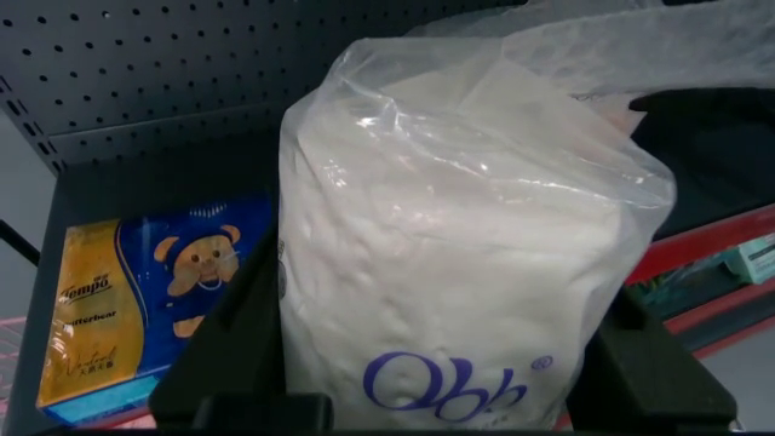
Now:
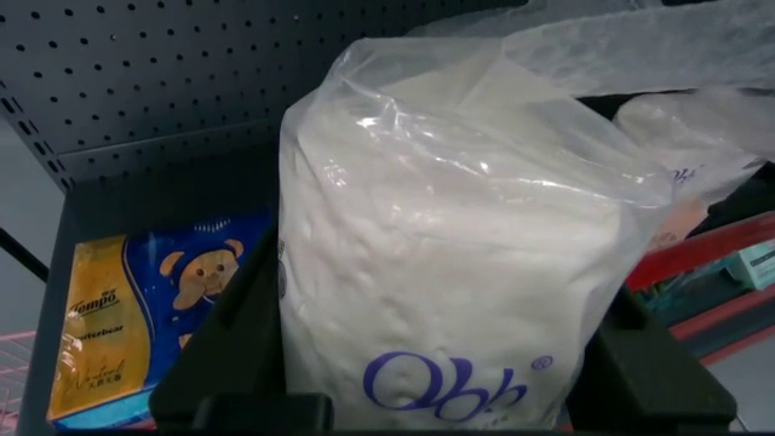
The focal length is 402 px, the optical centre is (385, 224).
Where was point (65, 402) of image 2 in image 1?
[56, 389]
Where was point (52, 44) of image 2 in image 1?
[41, 19]
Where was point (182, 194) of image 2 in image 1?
[177, 179]
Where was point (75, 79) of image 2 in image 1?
[66, 57]
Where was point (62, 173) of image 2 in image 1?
[53, 156]
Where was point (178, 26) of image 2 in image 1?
[173, 4]
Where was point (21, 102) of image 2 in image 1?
[9, 81]
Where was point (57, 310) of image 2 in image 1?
[47, 295]
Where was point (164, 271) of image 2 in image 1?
[158, 257]
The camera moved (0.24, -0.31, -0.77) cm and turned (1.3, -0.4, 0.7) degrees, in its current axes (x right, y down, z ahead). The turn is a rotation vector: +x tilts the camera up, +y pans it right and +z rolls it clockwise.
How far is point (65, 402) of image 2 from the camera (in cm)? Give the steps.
In image 1: (56, 389)
Lens distortion: small
Corrected for the turn = (56, 389) rotated by (-1.3, 0.4, -0.7) degrees = (60, 403)
Shift in x = 60 − 65 = -5 px, too small to triangulate
Estimated depth ≈ 24.1 cm
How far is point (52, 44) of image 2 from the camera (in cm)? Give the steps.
In image 1: (41, 19)
Lens distortion: small
Corrected for the turn = (41, 19) rotated by (-1.3, 0.4, -0.7) degrees = (47, 36)
Shift in y = 36 − 44 = -8 px, too small to triangulate
Estimated depth ≈ 36.4 cm
